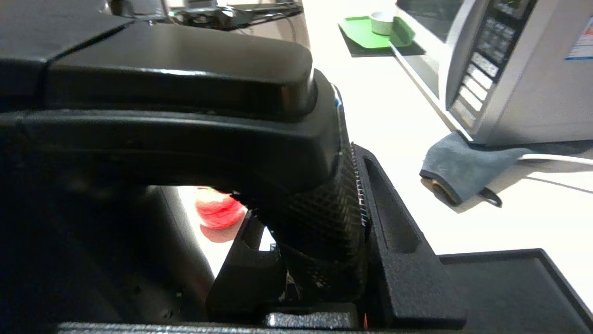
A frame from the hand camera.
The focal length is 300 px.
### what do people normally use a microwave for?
heating up food

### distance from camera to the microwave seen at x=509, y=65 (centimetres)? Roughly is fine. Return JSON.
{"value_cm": 43}

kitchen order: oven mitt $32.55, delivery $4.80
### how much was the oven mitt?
$32.55

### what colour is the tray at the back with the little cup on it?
the tray is green.

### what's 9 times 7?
63

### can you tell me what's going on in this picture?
a black robot gripper is over a white counter with a microwave, a dark grey cloth or mitt, a green tray with a small cup on it and something round and red.

